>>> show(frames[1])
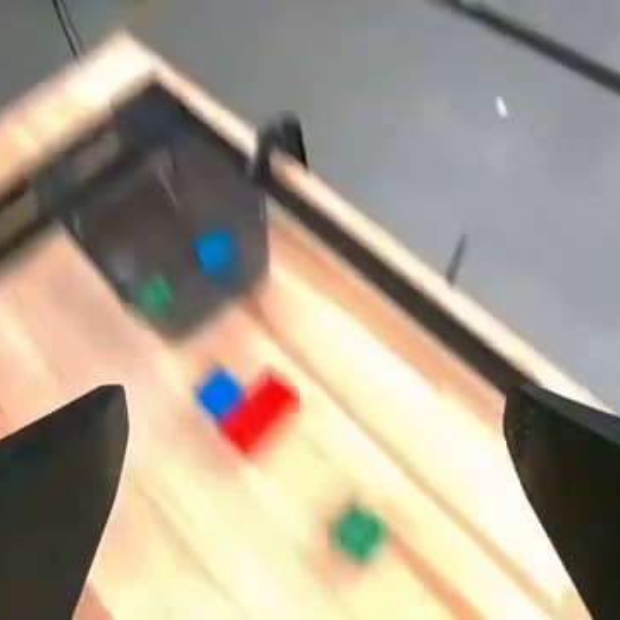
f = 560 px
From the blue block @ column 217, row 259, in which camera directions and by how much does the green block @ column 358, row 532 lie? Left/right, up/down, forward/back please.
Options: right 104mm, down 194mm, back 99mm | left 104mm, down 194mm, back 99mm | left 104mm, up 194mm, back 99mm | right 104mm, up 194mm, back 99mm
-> right 104mm, down 194mm, back 99mm
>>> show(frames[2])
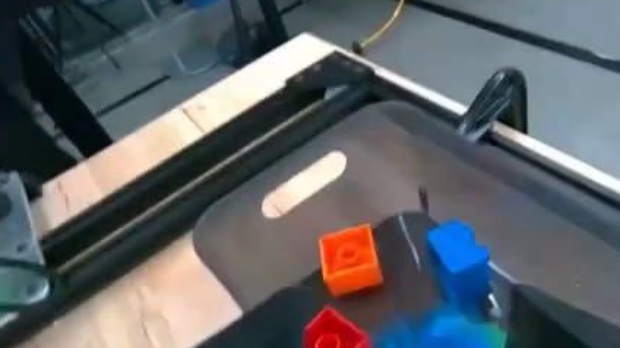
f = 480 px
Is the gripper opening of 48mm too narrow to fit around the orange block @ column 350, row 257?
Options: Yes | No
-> No
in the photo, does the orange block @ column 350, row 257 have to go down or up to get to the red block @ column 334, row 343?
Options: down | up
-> down
